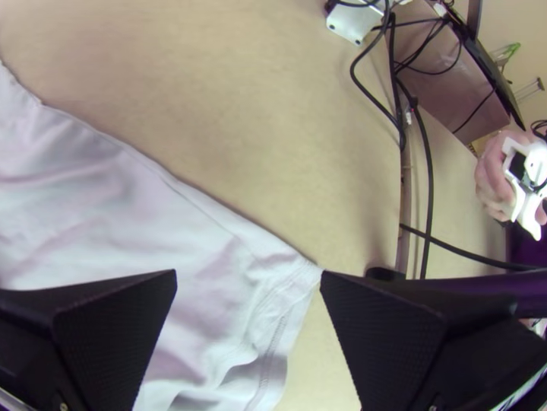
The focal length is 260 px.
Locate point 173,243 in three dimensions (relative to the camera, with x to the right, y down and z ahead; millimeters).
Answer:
(-64, 24, 160)

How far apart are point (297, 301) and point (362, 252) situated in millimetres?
73

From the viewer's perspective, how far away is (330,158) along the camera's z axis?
0.730 feet

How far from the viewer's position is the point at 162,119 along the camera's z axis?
17.4 cm

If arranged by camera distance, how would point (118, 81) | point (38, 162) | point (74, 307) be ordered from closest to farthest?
1. point (74, 307)
2. point (38, 162)
3. point (118, 81)

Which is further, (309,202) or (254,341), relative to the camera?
(309,202)

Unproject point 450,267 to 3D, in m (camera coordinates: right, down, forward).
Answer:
(0.222, 0.075, 0.266)

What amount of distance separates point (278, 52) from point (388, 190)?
17.4cm

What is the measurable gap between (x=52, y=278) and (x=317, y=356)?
7.91 inches

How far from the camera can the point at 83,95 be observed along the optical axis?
0.499 ft

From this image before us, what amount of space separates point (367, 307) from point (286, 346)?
4.78 inches

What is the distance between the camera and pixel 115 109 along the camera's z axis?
161 mm

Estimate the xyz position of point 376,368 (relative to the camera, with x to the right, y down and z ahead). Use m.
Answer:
(0.033, 0.050, 0.066)

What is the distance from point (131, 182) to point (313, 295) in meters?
0.153

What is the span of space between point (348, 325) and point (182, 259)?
0.371 ft

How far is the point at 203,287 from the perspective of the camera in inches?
6.33

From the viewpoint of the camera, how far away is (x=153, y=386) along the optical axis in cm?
13.2

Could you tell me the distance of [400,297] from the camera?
0.060 m

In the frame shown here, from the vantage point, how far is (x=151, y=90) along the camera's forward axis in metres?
0.175

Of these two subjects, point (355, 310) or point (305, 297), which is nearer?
point (355, 310)

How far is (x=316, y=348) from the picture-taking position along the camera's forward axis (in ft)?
0.593

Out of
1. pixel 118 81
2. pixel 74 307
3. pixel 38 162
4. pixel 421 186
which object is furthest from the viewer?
pixel 421 186

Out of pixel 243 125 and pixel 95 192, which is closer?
pixel 95 192
